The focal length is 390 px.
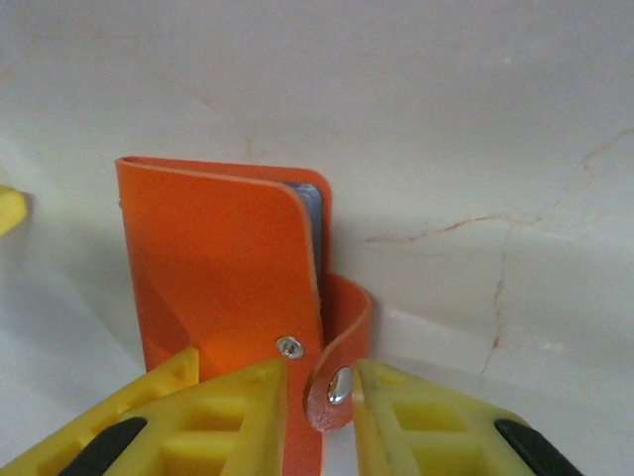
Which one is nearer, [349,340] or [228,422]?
[228,422]

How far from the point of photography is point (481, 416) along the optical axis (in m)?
0.065

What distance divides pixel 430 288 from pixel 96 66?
127mm

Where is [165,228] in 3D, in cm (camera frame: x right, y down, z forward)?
(-4.4, -0.3, 11.5)

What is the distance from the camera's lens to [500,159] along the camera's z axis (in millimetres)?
91

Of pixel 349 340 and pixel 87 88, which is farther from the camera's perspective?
pixel 87 88

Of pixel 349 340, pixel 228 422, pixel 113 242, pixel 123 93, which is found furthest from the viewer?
pixel 113 242

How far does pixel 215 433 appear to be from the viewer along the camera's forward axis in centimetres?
6.0

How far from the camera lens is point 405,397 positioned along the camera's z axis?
7.2 cm

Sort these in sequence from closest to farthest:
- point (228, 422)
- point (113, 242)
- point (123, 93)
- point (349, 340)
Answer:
point (228, 422), point (349, 340), point (123, 93), point (113, 242)

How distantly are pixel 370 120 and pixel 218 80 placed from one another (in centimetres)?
4.7

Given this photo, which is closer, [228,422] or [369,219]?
[228,422]

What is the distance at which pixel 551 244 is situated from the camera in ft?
0.304

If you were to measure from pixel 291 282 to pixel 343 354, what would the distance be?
0.023 metres

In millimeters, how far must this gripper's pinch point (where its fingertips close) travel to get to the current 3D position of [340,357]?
7

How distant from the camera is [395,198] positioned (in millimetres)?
103

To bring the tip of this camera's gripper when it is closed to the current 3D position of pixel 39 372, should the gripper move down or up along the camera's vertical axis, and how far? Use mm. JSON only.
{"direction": "down", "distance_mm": 35}

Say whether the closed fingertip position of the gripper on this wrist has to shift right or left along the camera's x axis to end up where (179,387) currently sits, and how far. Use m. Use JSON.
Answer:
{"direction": "left", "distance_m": 0.042}

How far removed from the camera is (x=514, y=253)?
0.096 m

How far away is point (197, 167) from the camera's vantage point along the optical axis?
0.403 ft

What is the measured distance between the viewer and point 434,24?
0.290 ft

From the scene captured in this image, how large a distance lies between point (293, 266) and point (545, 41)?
7.5cm

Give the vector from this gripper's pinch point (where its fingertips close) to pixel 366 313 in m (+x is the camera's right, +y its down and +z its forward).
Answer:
(0.012, -0.013, 0.011)

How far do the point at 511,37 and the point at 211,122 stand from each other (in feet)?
0.268

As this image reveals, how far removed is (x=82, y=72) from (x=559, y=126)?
0.470 ft

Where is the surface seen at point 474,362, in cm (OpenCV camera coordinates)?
(4.5, 3.5, 10.9)

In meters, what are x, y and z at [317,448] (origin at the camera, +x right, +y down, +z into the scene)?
(0.001, 0.063, 0.117)
